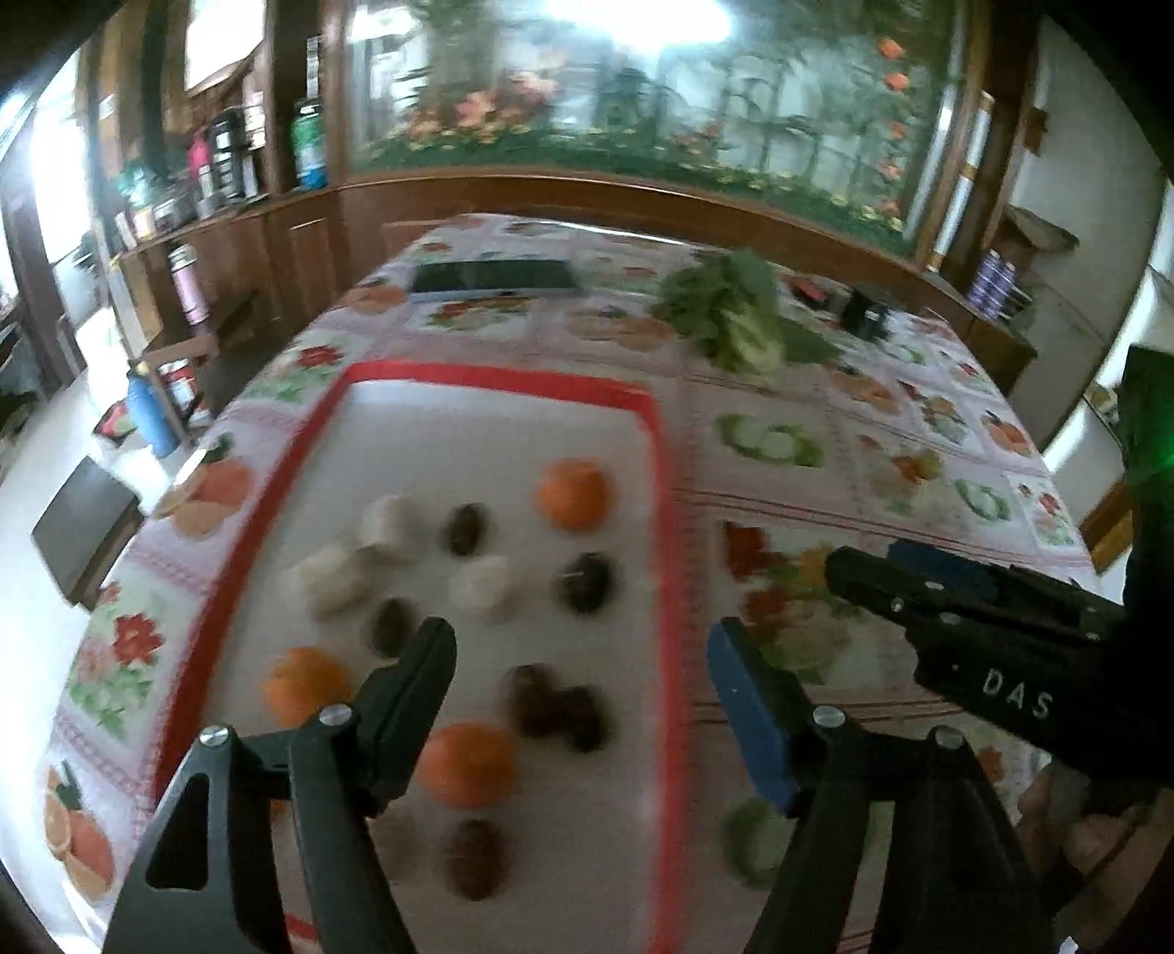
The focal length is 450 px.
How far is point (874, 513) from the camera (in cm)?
25.7
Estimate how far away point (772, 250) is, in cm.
102.2
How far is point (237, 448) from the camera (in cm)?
22.6
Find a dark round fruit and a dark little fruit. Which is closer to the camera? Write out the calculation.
Dark round fruit: at (475, 853), depth ~ 11.4 cm
Dark little fruit: at (467, 525), depth ~ 20.3 cm
Depths: 11.4 < 20.3
Closer to the camera: dark round fruit
